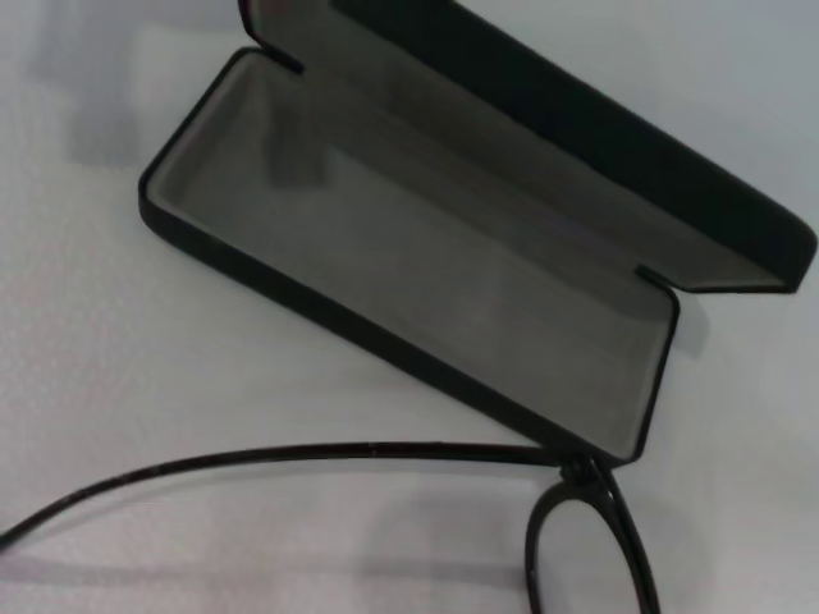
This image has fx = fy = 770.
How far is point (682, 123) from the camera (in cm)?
34.1
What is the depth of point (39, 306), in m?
0.218
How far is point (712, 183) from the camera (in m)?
0.204
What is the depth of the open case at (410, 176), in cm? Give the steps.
Actual size: about 18.3 cm
Edge pixels: (221, 72), (676, 322)
Size in pixels = sqrt((676 - 221)^2 + (322 - 72)^2) = 519 px
Distance = focal length * actual size / size in pixels = 770 * 18.3 / 519 = 27.2 cm
